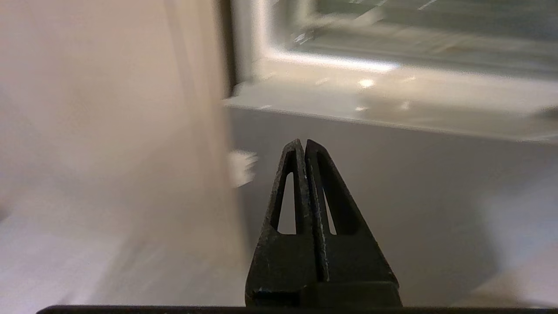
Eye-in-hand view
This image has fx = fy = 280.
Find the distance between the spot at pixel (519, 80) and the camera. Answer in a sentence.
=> That's 14.7 in.
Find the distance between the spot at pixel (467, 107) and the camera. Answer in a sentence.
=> That's 15.7 in.
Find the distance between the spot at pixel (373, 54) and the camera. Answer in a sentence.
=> That's 15.6 in.
